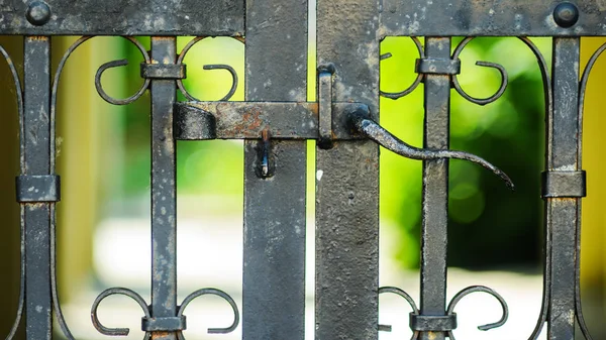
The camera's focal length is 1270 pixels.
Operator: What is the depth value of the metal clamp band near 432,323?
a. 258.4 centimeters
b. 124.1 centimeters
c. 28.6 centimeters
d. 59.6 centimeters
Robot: b
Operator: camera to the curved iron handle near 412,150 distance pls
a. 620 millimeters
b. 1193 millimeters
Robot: b
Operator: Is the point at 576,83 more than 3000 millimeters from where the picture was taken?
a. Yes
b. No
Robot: b
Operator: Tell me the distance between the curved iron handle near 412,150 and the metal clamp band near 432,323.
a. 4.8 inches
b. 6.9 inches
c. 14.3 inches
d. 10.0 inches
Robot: b
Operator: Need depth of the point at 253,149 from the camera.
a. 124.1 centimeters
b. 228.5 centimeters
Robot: a
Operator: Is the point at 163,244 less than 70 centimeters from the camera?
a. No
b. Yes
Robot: a
